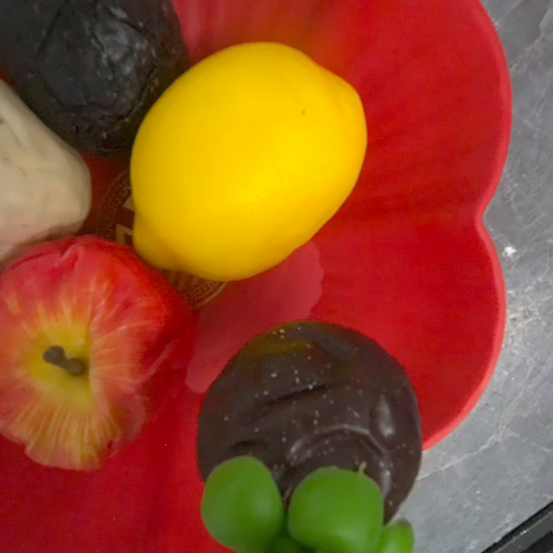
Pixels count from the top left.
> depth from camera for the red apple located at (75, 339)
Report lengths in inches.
5.0 inches
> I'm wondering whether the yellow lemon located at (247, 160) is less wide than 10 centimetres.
Yes
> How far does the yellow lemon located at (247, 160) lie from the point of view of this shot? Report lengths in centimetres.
12.9 centimetres
